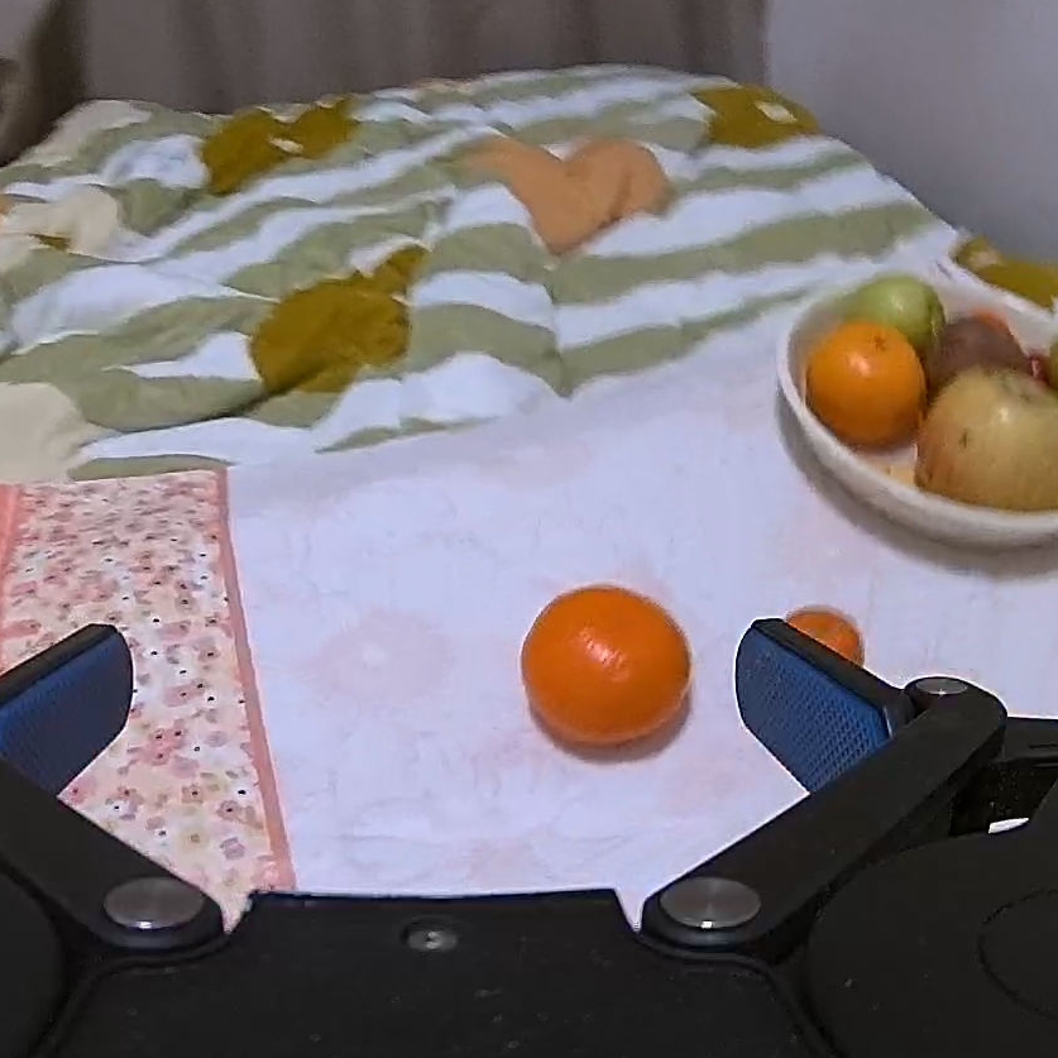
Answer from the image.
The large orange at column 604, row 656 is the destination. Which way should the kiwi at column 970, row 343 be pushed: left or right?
Left.
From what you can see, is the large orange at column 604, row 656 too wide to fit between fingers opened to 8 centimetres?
No.
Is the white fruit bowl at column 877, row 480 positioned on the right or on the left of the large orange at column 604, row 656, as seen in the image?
Right.
